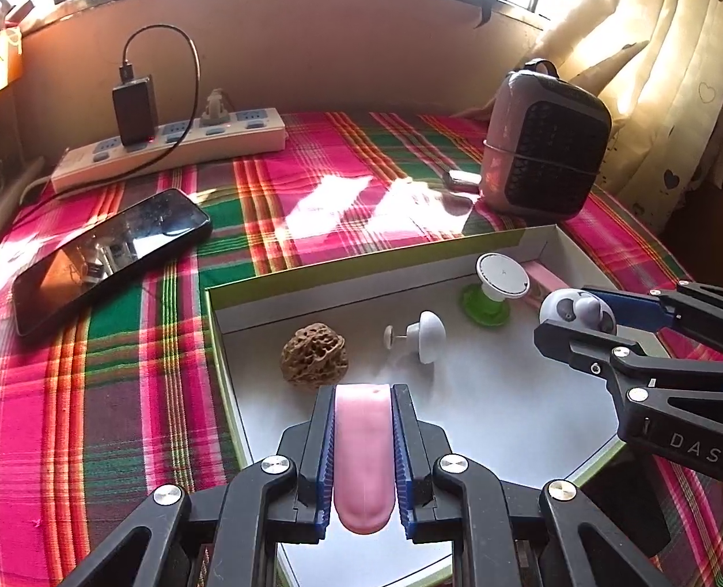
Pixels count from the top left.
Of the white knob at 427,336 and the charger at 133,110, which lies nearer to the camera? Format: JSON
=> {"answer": "white knob"}
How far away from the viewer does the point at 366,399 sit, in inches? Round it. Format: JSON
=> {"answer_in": 4}
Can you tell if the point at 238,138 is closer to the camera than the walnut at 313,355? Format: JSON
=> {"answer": false}
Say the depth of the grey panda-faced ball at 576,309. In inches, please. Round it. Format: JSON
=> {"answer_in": 6}
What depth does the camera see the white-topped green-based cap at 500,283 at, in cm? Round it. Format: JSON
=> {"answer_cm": 19}
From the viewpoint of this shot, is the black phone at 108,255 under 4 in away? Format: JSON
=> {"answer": false}
